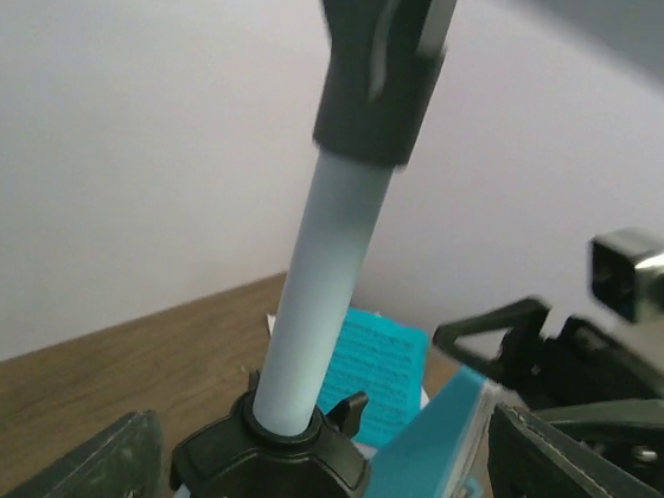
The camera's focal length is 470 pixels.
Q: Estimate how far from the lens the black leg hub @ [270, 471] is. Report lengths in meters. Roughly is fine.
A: 0.14 m
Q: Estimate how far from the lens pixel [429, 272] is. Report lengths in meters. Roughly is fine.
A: 0.84 m
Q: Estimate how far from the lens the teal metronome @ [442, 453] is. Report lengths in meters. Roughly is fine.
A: 0.41 m
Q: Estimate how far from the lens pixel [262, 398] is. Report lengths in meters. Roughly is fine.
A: 0.14 m
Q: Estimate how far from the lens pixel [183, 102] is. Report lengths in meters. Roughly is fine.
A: 0.57 m
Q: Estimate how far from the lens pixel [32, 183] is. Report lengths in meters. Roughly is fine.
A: 0.47 m
